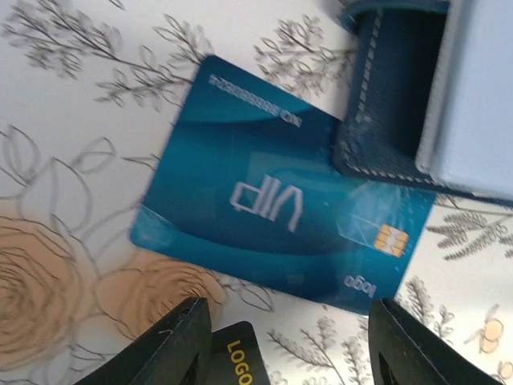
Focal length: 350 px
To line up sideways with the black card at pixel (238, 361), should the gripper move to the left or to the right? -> left
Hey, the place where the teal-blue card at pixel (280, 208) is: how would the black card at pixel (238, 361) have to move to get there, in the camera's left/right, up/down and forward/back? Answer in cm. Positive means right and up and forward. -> (+1.2, +4.5, -0.1)
